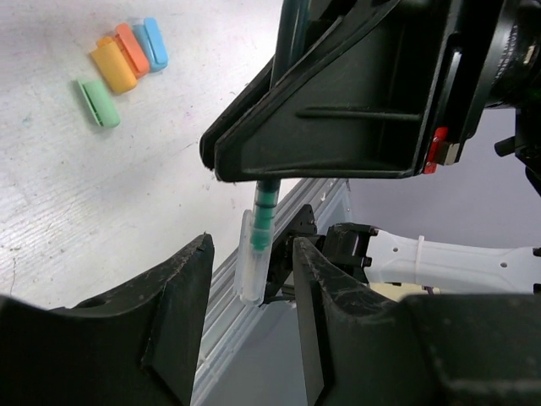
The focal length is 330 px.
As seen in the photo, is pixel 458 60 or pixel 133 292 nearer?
pixel 133 292

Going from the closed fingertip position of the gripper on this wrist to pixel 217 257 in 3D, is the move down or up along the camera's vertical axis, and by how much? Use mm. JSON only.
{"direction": "down", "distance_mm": 49}

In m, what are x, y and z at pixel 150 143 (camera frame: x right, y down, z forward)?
(-0.116, -0.064, 0.338)

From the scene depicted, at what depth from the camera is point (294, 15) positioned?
0.112m

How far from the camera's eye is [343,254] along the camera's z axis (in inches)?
18.49

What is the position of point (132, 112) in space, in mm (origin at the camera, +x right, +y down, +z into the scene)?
(-128, -90, 319)

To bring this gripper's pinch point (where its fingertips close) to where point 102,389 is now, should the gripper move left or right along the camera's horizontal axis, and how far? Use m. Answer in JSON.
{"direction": "left", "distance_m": 0.021}

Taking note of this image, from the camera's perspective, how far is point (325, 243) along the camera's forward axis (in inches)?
20.10

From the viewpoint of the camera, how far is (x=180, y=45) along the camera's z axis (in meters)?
0.364

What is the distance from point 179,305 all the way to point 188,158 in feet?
1.020

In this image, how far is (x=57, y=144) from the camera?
264 millimetres

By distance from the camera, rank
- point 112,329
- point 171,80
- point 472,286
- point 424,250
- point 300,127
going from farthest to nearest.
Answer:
point 424,250 → point 472,286 → point 171,80 → point 300,127 → point 112,329

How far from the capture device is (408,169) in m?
0.136

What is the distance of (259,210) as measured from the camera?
13.7 cm

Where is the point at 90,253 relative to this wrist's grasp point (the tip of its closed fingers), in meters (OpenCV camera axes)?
(-0.148, 0.025, 0.141)

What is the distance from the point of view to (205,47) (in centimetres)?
39.6

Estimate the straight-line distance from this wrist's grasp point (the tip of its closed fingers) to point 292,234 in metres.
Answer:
0.421

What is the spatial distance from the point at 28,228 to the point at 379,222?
706 mm

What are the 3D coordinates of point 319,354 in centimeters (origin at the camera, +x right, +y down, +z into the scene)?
(1.1, 3.0, 6.6)

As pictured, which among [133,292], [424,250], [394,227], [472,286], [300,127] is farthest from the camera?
[394,227]

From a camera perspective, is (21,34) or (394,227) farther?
(394,227)

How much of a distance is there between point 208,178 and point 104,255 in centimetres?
15.5

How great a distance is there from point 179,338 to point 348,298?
0.045 meters

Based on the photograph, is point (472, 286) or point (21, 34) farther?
point (472, 286)

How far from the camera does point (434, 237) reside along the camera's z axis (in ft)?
2.408

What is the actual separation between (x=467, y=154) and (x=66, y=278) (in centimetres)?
65.8

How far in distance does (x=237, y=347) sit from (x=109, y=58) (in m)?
0.388
